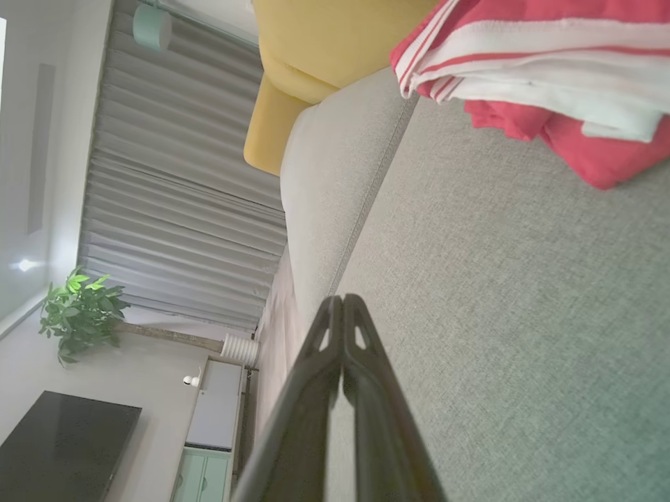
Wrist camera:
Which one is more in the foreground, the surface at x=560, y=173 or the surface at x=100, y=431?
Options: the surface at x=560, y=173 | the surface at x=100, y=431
the surface at x=560, y=173
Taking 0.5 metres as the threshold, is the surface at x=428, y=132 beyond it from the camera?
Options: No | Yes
No
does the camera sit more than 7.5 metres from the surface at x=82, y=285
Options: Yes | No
No
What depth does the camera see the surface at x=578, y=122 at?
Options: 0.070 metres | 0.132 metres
0.132 metres
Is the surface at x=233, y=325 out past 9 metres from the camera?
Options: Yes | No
No
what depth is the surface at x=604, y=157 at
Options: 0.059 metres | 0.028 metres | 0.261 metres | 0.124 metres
0.124 metres
